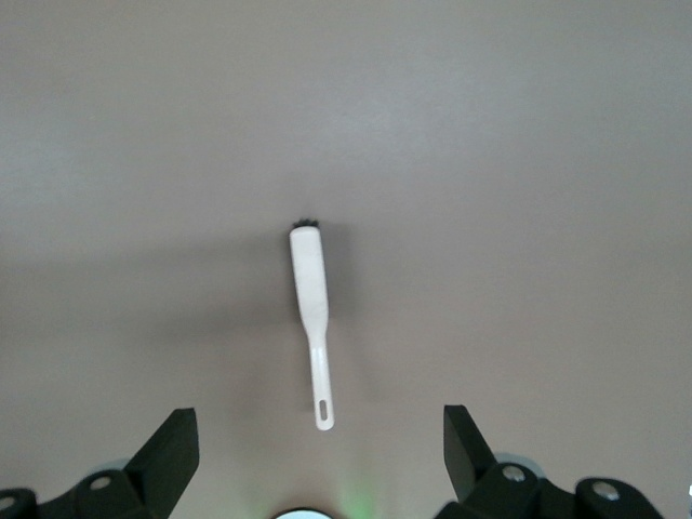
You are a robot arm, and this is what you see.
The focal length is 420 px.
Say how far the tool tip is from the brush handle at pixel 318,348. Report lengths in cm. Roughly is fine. roughly 42 centimetres
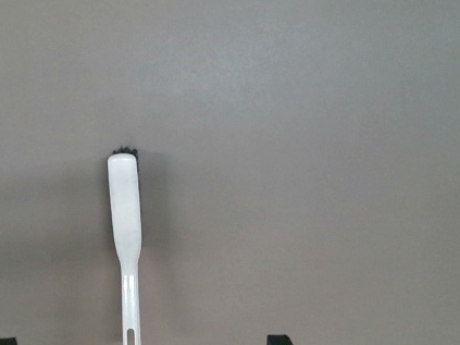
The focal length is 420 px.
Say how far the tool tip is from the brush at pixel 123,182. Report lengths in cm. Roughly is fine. roughly 40 centimetres
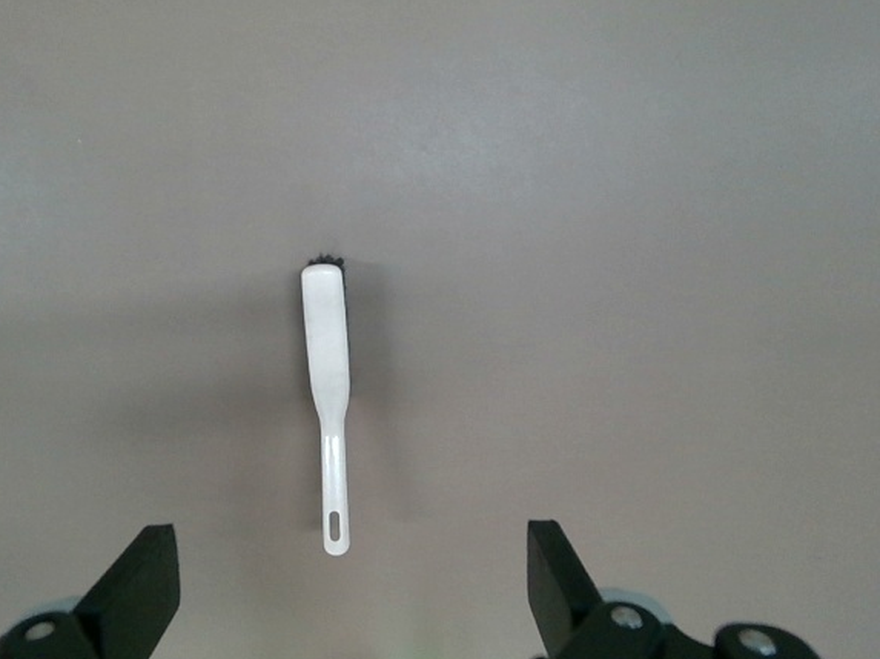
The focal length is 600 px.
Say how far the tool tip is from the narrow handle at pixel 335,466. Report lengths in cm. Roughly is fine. roughly 45 centimetres
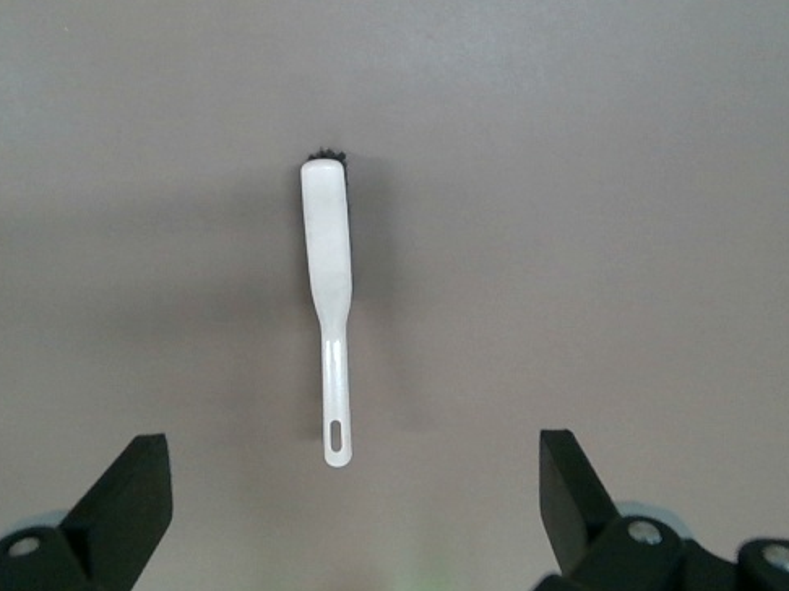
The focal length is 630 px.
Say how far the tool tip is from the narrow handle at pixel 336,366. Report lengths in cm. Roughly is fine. roughly 45 centimetres
